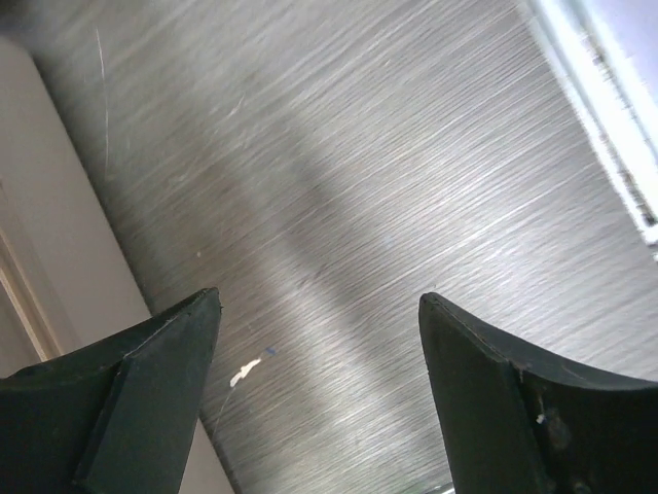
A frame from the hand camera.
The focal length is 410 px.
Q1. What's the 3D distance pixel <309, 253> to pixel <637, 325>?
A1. 224 millimeters

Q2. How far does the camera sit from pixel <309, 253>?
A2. 277 millimeters

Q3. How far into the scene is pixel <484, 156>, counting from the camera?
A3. 256 millimeters

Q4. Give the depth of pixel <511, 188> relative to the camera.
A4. 258 millimeters

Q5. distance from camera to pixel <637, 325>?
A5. 266 millimeters

